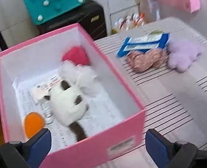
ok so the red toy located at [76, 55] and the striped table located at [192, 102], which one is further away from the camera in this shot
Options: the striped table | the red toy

the red toy

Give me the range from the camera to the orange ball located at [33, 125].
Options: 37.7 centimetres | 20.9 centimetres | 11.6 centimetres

37.7 centimetres

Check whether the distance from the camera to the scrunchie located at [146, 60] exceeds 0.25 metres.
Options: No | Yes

Yes

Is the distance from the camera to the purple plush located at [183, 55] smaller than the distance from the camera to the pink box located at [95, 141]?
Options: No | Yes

No

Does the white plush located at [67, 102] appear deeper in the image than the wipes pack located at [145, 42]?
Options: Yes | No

No

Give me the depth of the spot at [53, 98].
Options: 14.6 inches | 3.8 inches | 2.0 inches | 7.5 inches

14.6 inches

